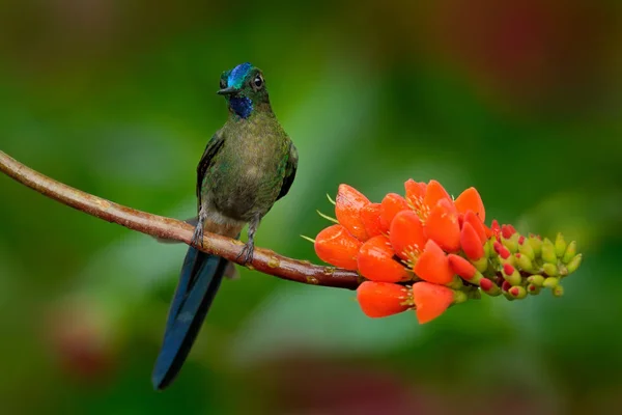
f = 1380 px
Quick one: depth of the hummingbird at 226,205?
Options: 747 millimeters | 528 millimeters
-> 528 millimeters
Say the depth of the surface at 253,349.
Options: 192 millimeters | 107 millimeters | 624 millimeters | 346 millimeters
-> 624 millimeters
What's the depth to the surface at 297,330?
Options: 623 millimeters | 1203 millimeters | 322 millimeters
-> 623 millimeters
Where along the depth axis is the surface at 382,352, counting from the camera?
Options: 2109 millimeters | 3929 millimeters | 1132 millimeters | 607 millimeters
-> 607 millimeters
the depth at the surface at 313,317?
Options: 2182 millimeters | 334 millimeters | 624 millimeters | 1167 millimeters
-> 624 millimeters
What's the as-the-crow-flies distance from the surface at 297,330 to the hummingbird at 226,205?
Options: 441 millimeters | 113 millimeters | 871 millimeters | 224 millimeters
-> 113 millimeters
